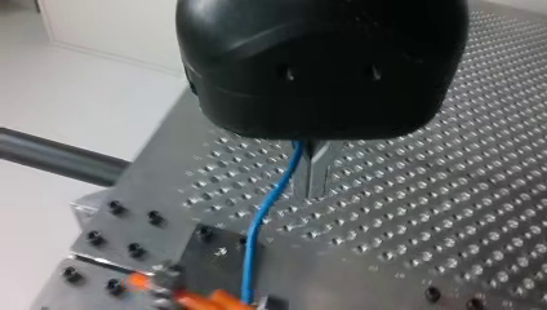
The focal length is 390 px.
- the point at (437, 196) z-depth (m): 0.360
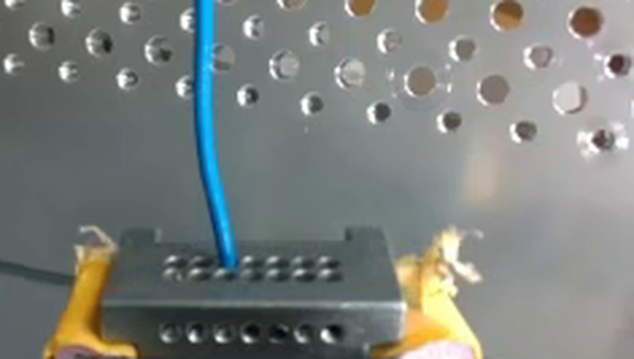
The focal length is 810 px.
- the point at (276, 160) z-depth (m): 0.247
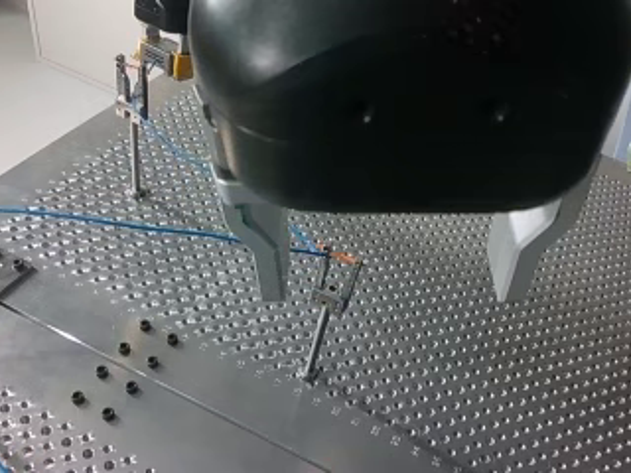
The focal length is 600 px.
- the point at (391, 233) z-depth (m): 0.741
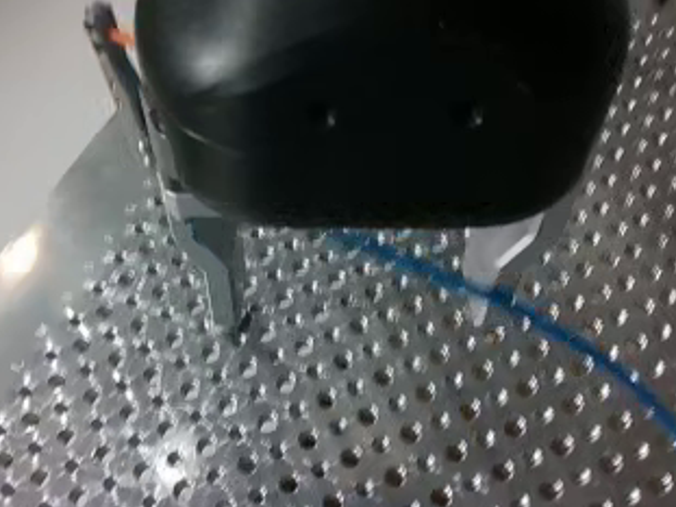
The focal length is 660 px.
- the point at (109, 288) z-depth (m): 0.332
